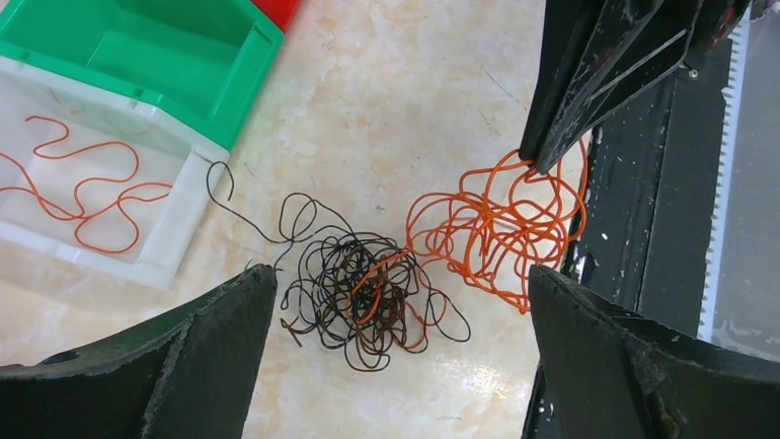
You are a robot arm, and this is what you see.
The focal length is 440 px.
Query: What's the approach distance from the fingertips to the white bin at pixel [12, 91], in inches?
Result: It's 8.3 in.
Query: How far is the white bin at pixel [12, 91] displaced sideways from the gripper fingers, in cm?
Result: Estimate: 30.1 cm left.
